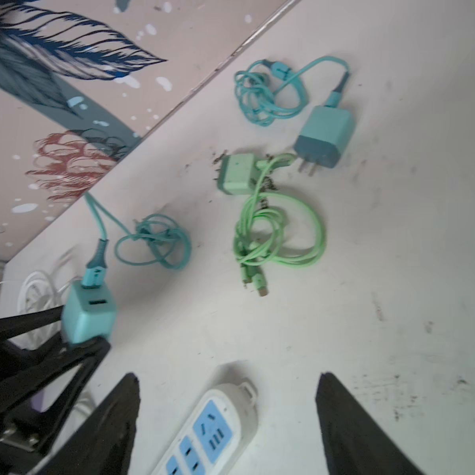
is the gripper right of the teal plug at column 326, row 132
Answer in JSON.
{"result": false}
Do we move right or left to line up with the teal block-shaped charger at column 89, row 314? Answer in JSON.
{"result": "left"}
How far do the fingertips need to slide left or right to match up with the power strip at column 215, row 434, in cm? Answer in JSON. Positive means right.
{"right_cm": -1.0}
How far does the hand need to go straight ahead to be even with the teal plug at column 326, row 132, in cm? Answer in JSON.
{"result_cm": 20.0}
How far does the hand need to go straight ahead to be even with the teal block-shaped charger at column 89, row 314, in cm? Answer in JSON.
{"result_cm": 8.1}
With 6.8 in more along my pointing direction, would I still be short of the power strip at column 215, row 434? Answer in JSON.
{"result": false}
